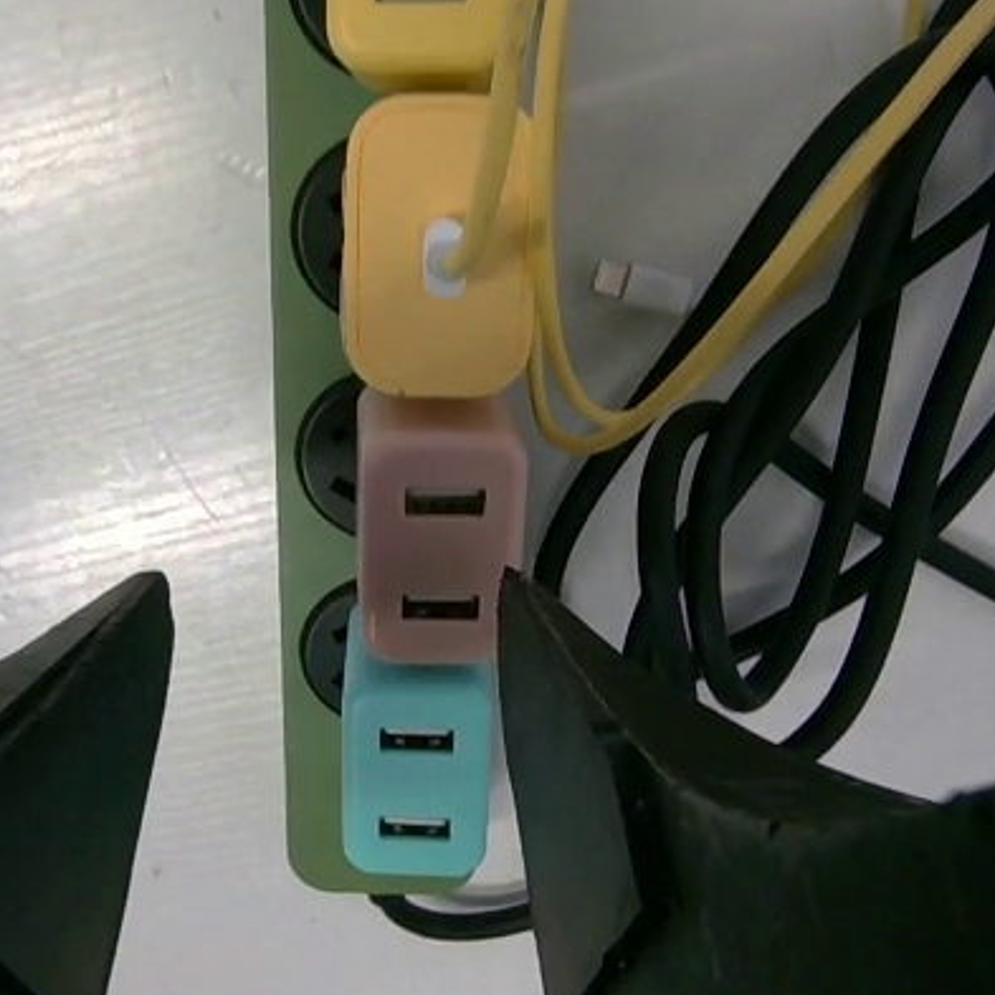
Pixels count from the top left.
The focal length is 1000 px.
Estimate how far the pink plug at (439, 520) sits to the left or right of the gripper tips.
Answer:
Looks like 1.7 cm right.
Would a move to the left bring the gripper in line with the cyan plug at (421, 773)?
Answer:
Nope.
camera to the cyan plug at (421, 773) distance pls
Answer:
It's about 16.8 cm away.
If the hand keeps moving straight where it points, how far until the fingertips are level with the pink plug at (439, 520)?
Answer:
The pink plug at (439, 520): 1.2 cm.
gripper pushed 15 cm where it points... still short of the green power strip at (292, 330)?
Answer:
Nope.
